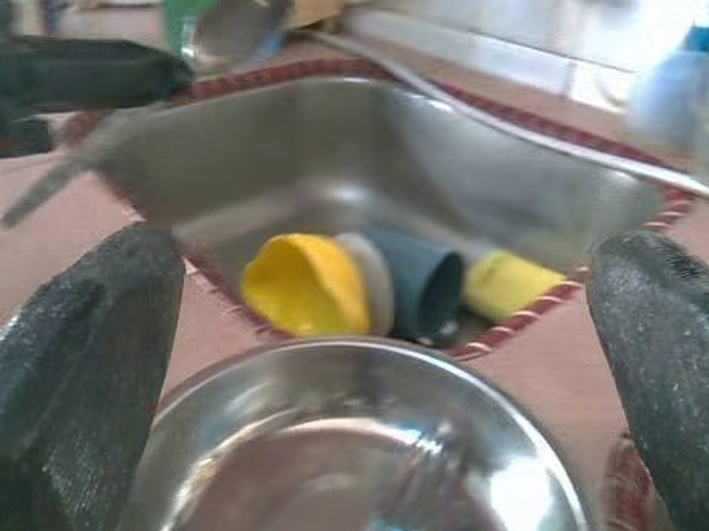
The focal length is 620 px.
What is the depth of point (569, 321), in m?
0.30
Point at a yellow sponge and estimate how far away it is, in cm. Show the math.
Pixel: (504, 283)
Edge pixels: (468, 306), (531, 262)
Apparent size = sqrt((531 - 468)^2 + (306 - 262)^2) = 77 px
Actual size ≈ 6.7 cm
Distance from the camera = focal length * actual size / apparent size = 620 * 6.7 / 77 = 53.9 cm
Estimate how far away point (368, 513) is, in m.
0.21
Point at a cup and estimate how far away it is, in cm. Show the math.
Pixel: (425, 269)
Edge pixels: (409, 235), (440, 330)
Apparent size = sqrt((440 - 409)^2 + (330 - 235)^2) = 100 px
Actual size ≈ 8.3 cm
Distance from the camera = focal length * actual size / apparent size = 620 * 8.3 / 100 = 51.5 cm
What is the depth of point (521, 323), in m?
0.30
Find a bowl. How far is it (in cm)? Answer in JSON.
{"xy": [277, 449], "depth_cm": 22.1}
